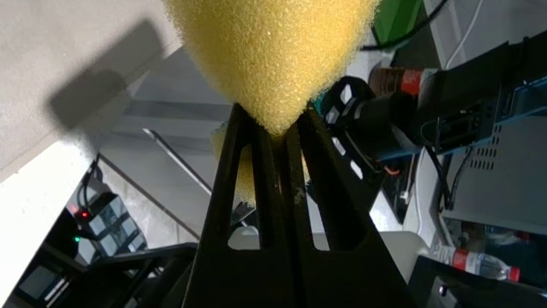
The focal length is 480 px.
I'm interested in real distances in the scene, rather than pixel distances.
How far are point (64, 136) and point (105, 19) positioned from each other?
10.9 centimetres

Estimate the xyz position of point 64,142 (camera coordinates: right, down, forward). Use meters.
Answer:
(-0.177, -0.009, 0.393)

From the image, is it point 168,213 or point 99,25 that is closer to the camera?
point 99,25

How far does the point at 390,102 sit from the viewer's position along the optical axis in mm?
648

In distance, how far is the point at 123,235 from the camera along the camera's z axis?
3.757ft

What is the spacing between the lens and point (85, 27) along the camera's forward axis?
0.395m

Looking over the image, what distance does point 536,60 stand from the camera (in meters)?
0.529

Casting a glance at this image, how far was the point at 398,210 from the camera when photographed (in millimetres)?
1074

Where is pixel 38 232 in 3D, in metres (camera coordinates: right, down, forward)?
(-0.193, 0.064, 0.384)

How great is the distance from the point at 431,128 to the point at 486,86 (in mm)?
80

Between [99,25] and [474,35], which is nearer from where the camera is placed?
[99,25]

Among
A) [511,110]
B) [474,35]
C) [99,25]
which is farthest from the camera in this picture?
[474,35]

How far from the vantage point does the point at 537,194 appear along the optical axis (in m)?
1.245

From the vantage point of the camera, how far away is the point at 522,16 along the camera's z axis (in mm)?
1124

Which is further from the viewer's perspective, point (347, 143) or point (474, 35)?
point (474, 35)

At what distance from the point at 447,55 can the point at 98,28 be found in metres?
1.020

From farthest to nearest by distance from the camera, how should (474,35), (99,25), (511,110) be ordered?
(474,35) → (511,110) → (99,25)

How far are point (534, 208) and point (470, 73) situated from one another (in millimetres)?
795

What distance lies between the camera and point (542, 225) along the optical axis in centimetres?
121.0

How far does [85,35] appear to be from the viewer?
15.59 inches

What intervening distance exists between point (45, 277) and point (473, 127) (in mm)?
788

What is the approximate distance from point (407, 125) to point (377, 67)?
0.315 meters

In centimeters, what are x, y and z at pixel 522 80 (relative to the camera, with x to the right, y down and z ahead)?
(26.4, -7.9, 53.3)
